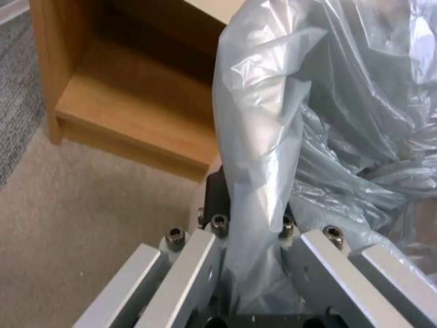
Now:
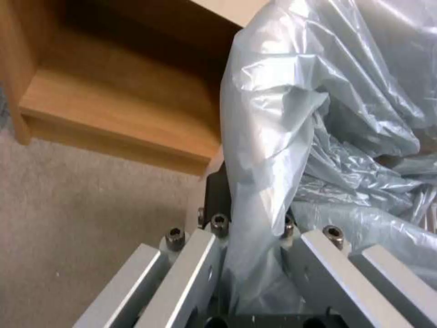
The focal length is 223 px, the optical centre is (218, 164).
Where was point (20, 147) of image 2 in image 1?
[52, 146]
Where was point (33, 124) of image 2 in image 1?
[65, 126]
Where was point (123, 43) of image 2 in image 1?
[150, 52]
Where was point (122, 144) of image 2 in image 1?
[145, 151]
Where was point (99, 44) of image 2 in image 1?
[127, 53]
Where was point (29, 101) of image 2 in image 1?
[63, 105]
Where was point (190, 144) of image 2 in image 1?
[211, 156]
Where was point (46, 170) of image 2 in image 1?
[74, 171]
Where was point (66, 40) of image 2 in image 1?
[98, 47]
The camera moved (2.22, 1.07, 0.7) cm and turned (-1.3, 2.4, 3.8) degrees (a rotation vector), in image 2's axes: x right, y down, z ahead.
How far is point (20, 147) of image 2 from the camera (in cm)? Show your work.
In image 1: (52, 146)
Lens distortion: small
Corrected for the turn = (52, 146) rotated by (1.3, -2.4, -3.8) degrees = (36, 152)
Disparity in x = 36 - 20 = 16 px
Pixels from centre = 36 - 218 = -182 px
Depth = (focal length * move right - pixels from centre * move ahead) / disparity = (223 * 2.22 - (-182) * 0.7) / 16 = (495.06 - (-127.4)) / 16 = 622.46 / 16 = 38.9 cm
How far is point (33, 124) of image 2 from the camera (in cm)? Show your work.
In image 1: (65, 126)
Lens distortion: small, but non-square pixels can throw off triangulation
Depth by eye ≈ 37.8 cm
